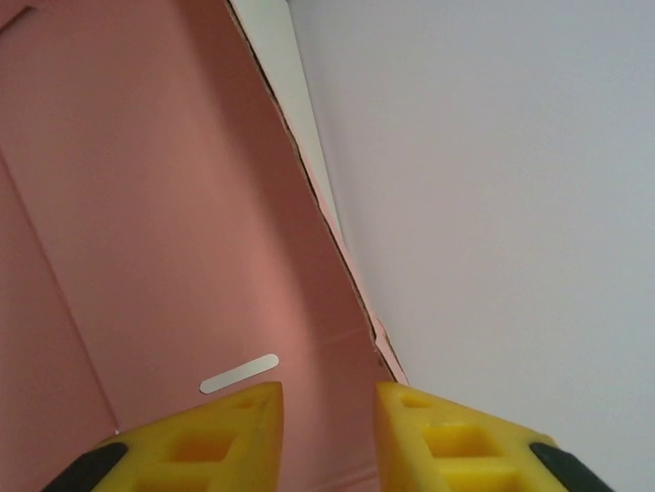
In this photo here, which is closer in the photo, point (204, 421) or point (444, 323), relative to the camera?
point (204, 421)

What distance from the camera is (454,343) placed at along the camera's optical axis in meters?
0.544

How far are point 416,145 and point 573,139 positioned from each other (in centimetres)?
20.0

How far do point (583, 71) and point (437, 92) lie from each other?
0.179 meters

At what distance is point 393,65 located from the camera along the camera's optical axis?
610 millimetres

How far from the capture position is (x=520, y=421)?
496mm

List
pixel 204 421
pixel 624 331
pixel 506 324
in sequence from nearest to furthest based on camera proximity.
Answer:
pixel 204 421, pixel 624 331, pixel 506 324

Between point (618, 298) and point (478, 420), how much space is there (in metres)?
0.479

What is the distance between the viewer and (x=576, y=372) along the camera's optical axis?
1.525 feet

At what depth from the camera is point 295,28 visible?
0.715m

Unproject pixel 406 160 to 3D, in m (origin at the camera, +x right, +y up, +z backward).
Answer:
(0.115, 0.126, -0.592)

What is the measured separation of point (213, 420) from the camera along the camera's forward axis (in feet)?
0.234

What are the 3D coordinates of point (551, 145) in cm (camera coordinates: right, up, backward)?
(27.3, 12.3, -48.8)

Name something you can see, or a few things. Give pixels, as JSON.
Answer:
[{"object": "pink panel", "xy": [174, 204]}]

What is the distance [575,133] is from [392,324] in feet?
1.125

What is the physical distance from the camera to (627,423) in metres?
0.437

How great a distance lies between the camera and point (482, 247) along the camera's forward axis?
529 millimetres

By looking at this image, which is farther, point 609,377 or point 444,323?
point 444,323
